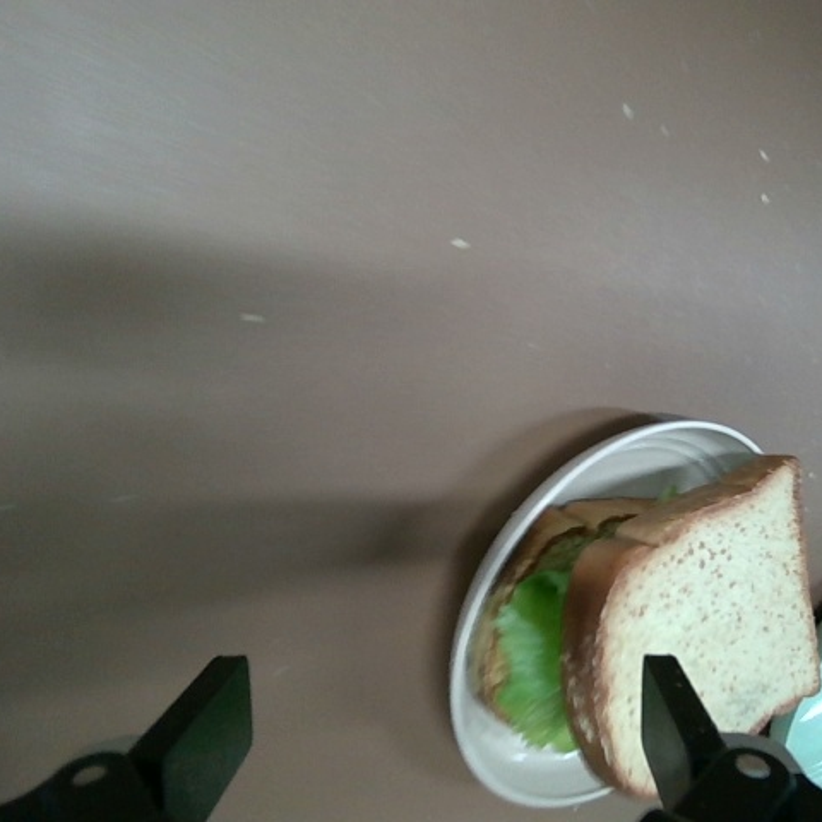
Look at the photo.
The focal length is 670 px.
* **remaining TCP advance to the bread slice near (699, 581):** 8cm
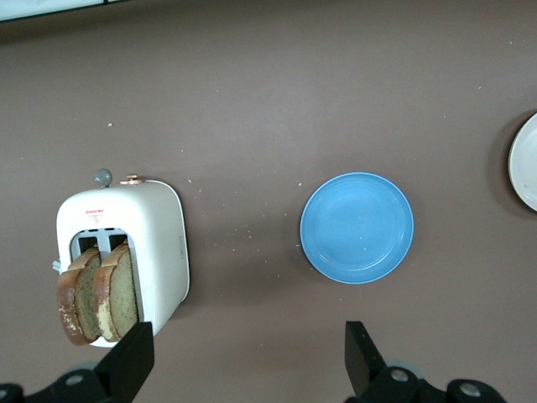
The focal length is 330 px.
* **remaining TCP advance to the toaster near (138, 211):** 27cm
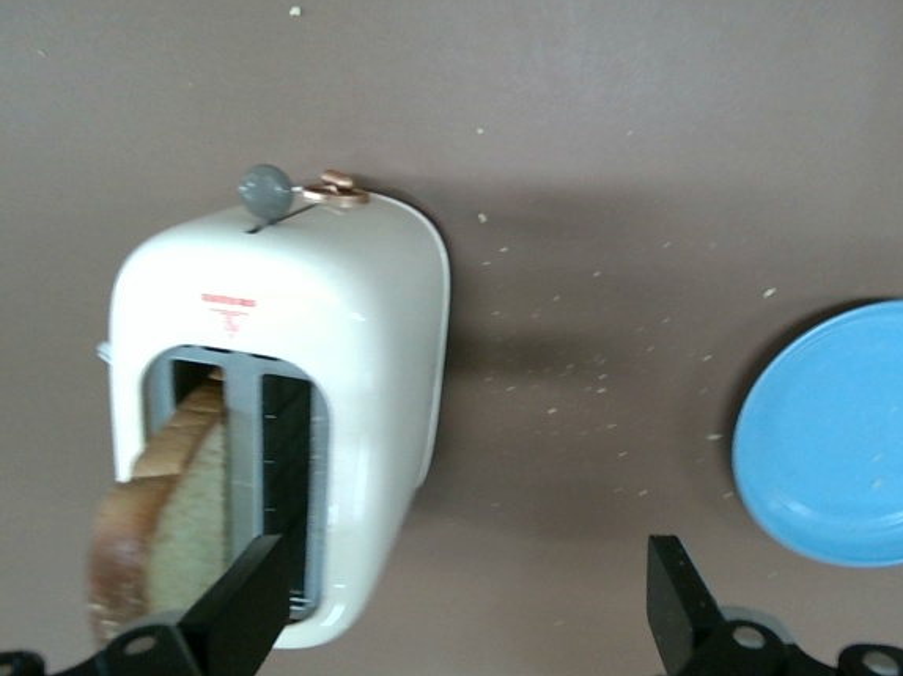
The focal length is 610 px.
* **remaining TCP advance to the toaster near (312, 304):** 10cm
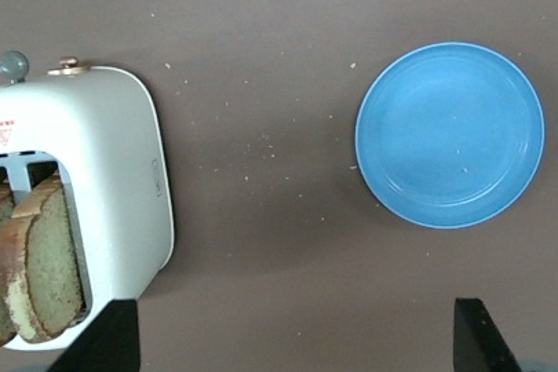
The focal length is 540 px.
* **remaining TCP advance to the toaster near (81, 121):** 26cm
